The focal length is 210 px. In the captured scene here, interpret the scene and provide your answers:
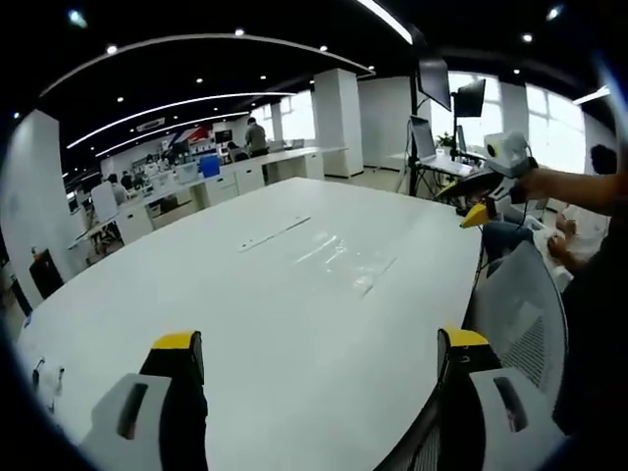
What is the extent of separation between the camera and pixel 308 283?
44.9 cm

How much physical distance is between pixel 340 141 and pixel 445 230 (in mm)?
4221

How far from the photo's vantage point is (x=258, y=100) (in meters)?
5.787

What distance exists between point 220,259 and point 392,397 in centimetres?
55.0

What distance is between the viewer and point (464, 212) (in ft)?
2.226

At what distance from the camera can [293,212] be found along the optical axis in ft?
2.737

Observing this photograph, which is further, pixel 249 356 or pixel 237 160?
pixel 237 160

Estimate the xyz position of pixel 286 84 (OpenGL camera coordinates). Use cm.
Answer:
(-94.5, 421.7, -464.8)

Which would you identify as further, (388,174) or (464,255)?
(388,174)

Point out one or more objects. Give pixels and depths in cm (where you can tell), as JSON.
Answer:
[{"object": "clear resealable bag", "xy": [343, 256]}, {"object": "grey mesh chair", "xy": [520, 314]}, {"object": "white table", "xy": [196, 294], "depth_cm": 42.4}, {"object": "thin strip", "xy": [275, 234], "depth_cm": 67.3}]

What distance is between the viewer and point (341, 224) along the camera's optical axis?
0.696m

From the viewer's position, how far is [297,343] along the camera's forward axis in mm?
311

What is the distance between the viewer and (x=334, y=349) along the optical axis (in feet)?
0.970

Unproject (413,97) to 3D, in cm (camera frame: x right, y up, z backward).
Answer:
(49.9, 73.4, -84.4)

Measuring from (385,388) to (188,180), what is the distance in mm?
2803

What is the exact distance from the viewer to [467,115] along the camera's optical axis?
120.4 centimetres

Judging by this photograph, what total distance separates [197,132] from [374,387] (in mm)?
7365

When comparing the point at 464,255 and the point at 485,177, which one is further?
the point at 464,255
